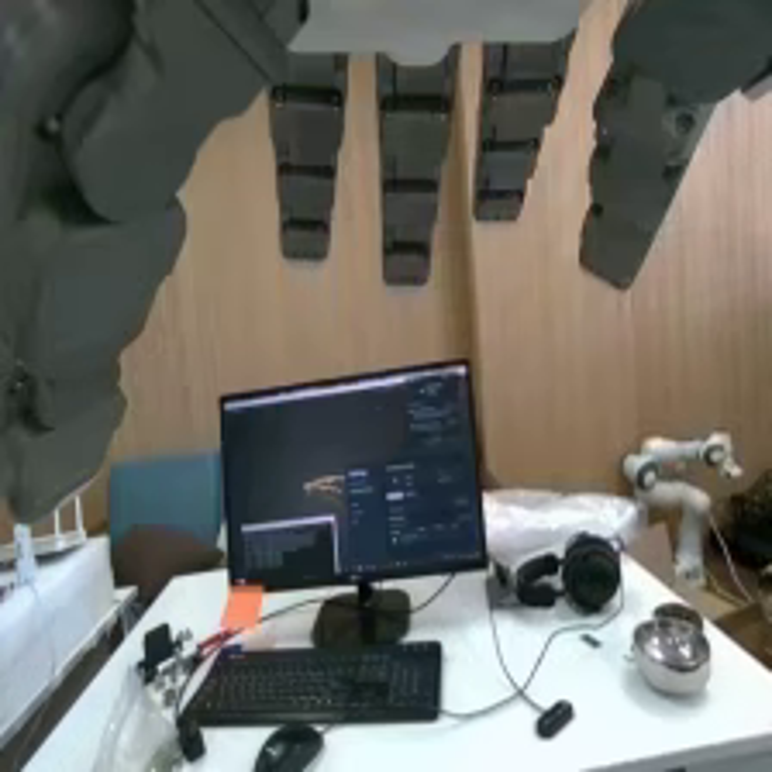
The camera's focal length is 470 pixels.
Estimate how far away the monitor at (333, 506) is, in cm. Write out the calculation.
Real size: about 53.6 cm
Edge pixels: (225, 516), (479, 494)
Size in the image = sqrt((479 - 225)^2 + (516 - 494)^2) = 255 px
Distance = focal length * real size / size in the image = 470 * 53.6 / 255 = 98.8 cm
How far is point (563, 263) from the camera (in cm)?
262.8
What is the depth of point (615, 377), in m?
2.676
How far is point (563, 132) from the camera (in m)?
2.622
